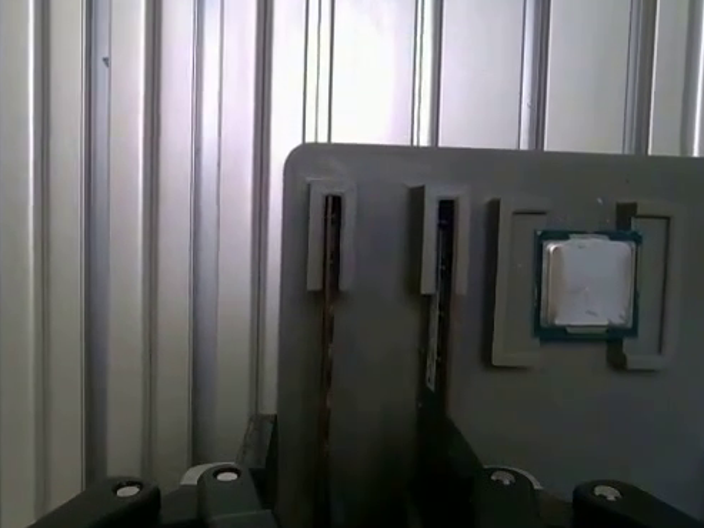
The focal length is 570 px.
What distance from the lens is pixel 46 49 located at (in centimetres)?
19.2

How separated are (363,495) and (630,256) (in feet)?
0.41

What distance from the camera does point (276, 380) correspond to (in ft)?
0.68

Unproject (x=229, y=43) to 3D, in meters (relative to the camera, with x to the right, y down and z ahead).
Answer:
(-0.044, -0.079, 0.197)

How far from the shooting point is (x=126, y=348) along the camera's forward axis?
20.2 centimetres

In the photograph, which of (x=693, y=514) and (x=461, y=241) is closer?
(x=461, y=241)

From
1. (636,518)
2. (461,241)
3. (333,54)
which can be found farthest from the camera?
(333,54)

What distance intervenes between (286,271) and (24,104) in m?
0.11

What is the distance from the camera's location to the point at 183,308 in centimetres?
20.2

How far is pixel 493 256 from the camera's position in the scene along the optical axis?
198 mm

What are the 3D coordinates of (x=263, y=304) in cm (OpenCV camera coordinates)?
(-3.2, 1.5, 20.4)

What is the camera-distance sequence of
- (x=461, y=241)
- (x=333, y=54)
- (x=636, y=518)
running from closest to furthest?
(x=636, y=518), (x=461, y=241), (x=333, y=54)

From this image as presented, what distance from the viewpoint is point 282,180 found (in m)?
0.20

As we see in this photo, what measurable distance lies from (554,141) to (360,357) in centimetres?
10.5

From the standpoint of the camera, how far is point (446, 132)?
0.21 m

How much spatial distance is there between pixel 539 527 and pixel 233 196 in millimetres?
146

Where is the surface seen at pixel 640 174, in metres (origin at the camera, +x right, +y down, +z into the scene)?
(0.102, -0.032, 0.205)

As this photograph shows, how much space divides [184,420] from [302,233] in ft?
0.27

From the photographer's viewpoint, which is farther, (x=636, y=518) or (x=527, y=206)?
(x=527, y=206)

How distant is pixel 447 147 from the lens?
20.0cm

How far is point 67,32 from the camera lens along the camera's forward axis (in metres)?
0.19

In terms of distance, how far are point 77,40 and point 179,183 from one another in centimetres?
6.2
